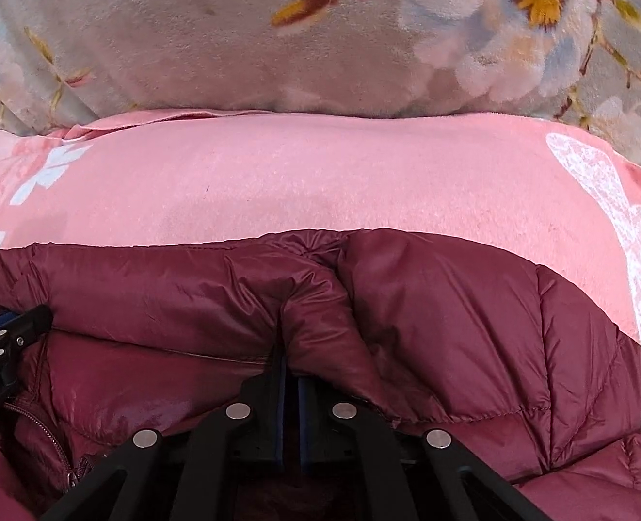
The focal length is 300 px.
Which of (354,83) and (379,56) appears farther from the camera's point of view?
(354,83)

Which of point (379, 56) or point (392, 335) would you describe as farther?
point (379, 56)

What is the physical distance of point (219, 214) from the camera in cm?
16.1

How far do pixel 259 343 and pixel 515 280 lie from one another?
99 millimetres

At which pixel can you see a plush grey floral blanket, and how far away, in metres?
(178, 44), 0.188 metres

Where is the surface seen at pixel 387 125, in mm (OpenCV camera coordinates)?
(60, -119, 242)

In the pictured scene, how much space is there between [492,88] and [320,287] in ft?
0.893

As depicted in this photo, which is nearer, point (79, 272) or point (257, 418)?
point (257, 418)

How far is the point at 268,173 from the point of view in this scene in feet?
0.593

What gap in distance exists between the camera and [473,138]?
221 mm

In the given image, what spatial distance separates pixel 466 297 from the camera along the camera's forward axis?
0.090 m

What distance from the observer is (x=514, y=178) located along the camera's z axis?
0.181 m

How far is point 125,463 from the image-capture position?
0.158ft

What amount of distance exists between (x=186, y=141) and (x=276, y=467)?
241mm

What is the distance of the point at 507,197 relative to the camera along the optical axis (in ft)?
0.537

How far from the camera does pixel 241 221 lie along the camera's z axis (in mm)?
156

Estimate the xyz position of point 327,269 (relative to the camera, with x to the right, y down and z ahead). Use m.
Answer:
(0.002, 0.004, 0.112)

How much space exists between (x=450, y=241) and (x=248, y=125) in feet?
0.650
